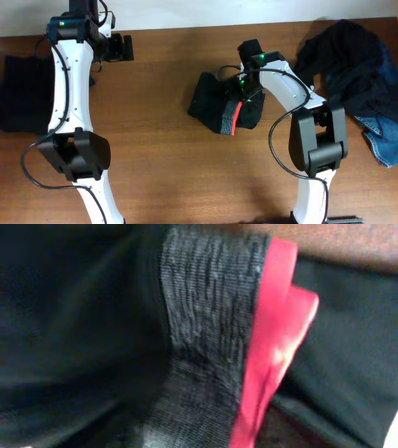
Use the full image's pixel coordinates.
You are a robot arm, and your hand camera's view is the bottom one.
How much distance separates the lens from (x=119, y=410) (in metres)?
0.077

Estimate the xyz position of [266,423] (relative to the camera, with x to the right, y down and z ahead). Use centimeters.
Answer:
(2.9, 3.7, 8.4)

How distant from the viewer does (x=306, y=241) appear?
0.314 feet

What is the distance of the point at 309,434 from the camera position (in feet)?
0.197

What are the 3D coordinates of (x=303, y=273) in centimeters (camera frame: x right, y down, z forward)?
(5.2, -3.0, 9.8)

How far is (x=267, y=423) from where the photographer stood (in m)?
0.084

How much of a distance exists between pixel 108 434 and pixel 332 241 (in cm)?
12.4

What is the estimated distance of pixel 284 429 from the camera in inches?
2.73

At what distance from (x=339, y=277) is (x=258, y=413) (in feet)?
0.241

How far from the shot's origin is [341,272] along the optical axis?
9.4cm

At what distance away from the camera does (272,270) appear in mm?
72

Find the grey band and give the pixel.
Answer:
[211,317]

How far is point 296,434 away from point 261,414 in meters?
0.022

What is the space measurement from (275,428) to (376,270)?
86mm

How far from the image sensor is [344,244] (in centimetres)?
9.2
